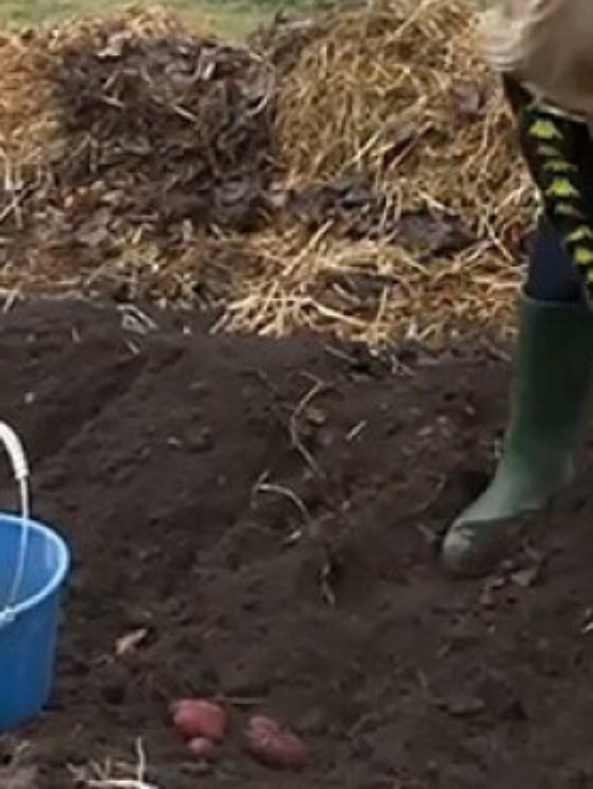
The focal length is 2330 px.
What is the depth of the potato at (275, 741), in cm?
285.2
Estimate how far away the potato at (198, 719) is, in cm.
287.7
